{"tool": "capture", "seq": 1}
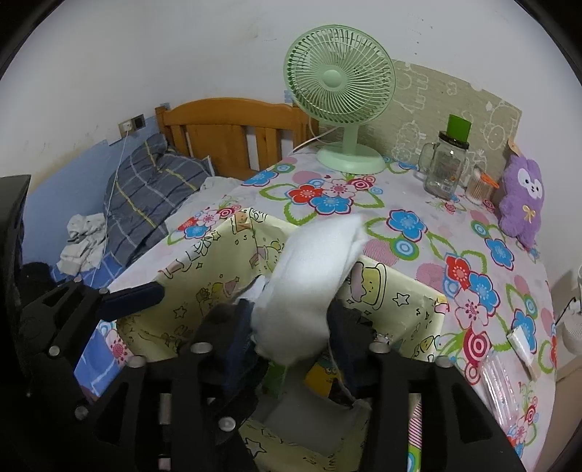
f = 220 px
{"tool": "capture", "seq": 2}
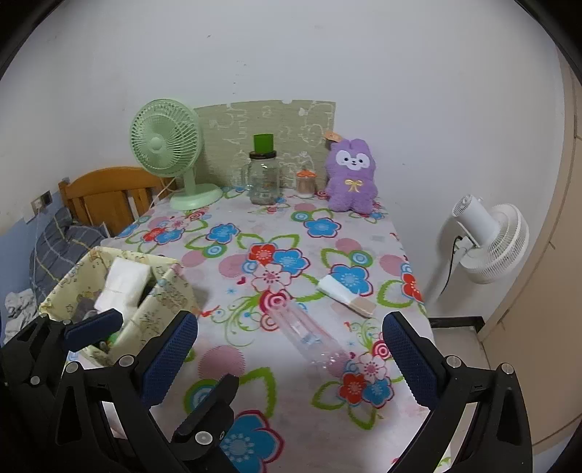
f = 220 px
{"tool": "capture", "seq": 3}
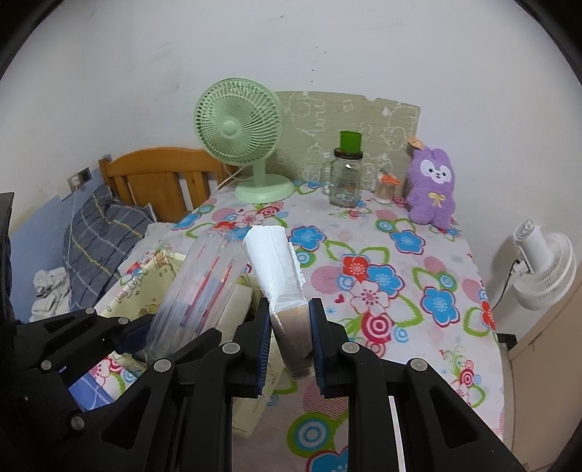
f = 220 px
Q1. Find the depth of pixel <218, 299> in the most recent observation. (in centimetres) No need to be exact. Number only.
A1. 14

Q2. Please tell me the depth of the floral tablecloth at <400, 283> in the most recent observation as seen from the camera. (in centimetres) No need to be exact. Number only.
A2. 35

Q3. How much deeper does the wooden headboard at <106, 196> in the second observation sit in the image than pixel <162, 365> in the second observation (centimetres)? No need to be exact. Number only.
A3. 71

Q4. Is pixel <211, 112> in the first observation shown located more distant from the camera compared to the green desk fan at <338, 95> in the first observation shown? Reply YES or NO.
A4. YES

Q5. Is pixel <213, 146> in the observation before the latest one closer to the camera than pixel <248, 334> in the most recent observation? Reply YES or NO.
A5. NO

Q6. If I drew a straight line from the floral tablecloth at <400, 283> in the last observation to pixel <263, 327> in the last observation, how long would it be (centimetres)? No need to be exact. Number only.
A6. 32

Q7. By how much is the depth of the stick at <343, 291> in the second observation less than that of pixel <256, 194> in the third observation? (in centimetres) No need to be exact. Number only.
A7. 25

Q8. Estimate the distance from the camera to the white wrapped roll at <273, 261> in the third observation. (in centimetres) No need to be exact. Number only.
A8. 13

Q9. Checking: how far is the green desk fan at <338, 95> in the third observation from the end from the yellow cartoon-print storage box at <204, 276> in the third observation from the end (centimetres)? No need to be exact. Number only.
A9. 37

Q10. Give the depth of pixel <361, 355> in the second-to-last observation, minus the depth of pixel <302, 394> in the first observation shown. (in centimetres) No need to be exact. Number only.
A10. 8

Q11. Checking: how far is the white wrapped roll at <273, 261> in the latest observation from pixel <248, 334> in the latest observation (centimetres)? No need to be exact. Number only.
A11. 5

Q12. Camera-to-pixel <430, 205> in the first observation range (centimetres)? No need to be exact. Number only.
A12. 39

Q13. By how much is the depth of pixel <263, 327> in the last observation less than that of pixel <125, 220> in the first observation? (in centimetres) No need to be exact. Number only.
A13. 62

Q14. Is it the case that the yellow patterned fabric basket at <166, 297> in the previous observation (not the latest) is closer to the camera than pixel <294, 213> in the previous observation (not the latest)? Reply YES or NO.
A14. YES

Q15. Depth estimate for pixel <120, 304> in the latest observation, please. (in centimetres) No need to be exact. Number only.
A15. 21

